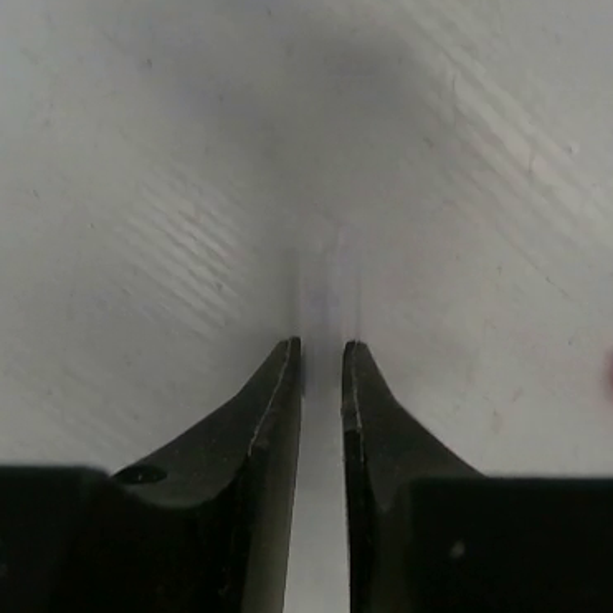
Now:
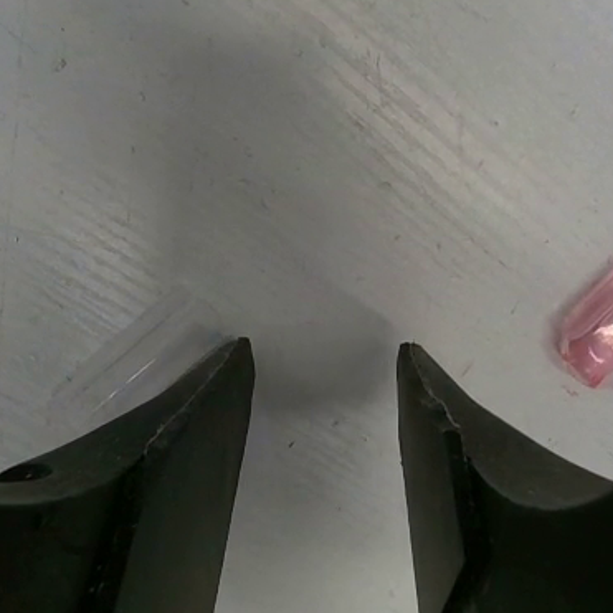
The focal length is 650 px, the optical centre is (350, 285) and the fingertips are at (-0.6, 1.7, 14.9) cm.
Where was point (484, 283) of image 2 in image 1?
[544, 311]
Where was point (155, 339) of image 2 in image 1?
[212, 334]
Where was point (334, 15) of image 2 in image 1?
[415, 33]
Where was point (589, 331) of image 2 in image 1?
out of view
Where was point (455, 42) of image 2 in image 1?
[535, 65]
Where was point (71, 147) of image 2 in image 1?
[150, 144]
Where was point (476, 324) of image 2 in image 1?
[531, 352]
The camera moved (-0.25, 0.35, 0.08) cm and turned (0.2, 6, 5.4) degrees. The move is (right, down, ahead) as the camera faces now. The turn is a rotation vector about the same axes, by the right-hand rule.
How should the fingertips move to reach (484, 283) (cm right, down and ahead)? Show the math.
Same point in image 1: (544, 311)
Lens distortion: small
Corrected for the turn = (544, 311) rotated by (-0.2, -6, -5.4) degrees = (474, 298)
Parallax in y = 298 − 283 = 15 px
Pixels from centre = 298 − 285 = 13 px
Depth = (focal length × move down − pixels from centre × move ahead) / parallax = (650 × 0.35 − 13 × 0.08) / 15 = (227.5 − 1.04) / 15 = 226.46 / 15 = 15.1 cm
Right of the camera = (x − centre x) × depth / focal length = (484 − 350) × 15.1 / 650 = 3.1 cm
Down from the camera = (y − centre y) × depth / focal length = (283 − 285) × 15.1 / 650 = 0.0 cm
From the fingertips = (right, down, depth) − fingertips = (3.1, 0.0, 15.1) − (-0.6, 1.7, 14.9) = (3.7, -1.7, 0.2) cm
Between the fingers? maybe
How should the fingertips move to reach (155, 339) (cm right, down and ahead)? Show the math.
Same point in image 1: (212, 334)
Lens distortion: small
Corrected for the turn = (212, 334) rotated by (-0.2, -6, -5.4) degrees = (145, 354)
Parallax in y = 354 − 339 = 15 px
Pixels from centre = 354 − 285 = 69 px
Depth = (focal length × move down − pixels from centre × move ahead) / parallax = (650 × 0.35 − 69 × 0.08) / 15 = (227.5 − 5.52) / 15 = 221.98 / 15 = 14.8 cm
Right of the camera = (x − centre x) × depth / focal length = (155 − 350) × 14.8 / 650 = -4.4 cm
Down from the camera = (y − centre y) × depth / focal length = (339 − 285) × 14.8 / 650 = 1.2 cm
From the fingertips = (right, down, depth) − fingertips = (-4.4, 1.2, 14.8) − (-0.6, 1.7, 14.9) = (-3.8, -0.5, -0.1) cm
Between the fingers? maybe
